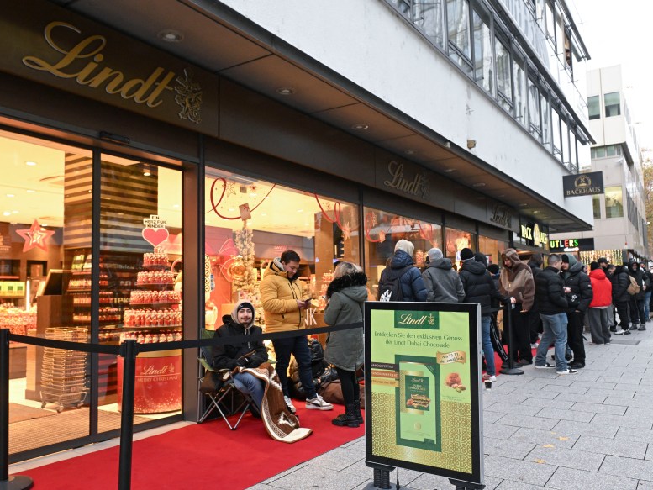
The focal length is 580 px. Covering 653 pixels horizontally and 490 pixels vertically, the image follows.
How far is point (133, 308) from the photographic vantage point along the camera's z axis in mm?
6179

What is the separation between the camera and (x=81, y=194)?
18.6 ft

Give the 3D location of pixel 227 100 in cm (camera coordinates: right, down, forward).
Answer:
(-111, -161, 646)

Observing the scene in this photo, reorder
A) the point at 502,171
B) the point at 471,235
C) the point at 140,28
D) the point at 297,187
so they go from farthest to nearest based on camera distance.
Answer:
the point at 471,235
the point at 502,171
the point at 297,187
the point at 140,28

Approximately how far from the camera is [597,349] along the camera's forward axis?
11.9m

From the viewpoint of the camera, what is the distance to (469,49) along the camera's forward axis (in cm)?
1157

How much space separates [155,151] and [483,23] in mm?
9197

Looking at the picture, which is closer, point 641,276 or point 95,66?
point 95,66

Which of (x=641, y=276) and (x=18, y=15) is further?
(x=641, y=276)

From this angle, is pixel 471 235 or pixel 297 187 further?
pixel 471 235

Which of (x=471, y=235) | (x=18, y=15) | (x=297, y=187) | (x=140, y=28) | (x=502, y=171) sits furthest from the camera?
(x=471, y=235)

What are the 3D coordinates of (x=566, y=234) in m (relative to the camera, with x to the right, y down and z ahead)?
(17.81, -0.75, 43.74)

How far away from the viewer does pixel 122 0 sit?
15.4 ft

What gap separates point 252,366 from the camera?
19.3 feet

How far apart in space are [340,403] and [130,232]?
10.3 feet

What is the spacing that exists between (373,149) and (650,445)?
6.03 meters

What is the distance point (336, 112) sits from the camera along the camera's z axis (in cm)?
780

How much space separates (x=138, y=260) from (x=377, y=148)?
4.98m

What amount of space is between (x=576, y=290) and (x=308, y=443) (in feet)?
20.7

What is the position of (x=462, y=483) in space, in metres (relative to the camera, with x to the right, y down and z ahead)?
(0.78, 1.36, 3.35)

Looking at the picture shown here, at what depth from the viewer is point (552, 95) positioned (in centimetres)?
1861

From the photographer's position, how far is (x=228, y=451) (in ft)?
16.5

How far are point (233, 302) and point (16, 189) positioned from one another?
3.02 meters
